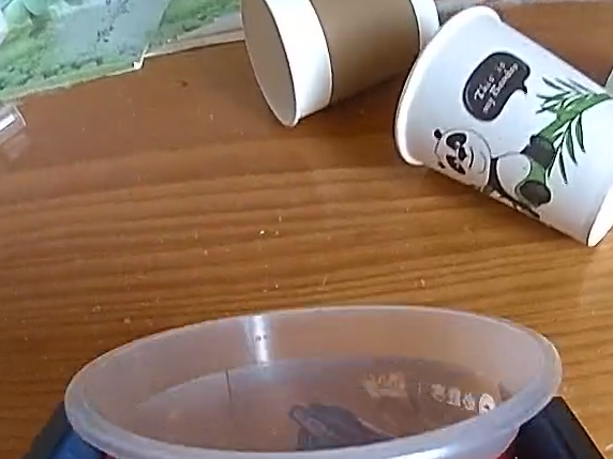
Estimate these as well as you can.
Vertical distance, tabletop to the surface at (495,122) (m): 0.051
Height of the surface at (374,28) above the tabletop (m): 0.042
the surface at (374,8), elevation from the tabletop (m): 0.049
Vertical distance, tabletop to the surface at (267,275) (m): 0.000
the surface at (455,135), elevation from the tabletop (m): 0.043
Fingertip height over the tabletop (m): 0.086
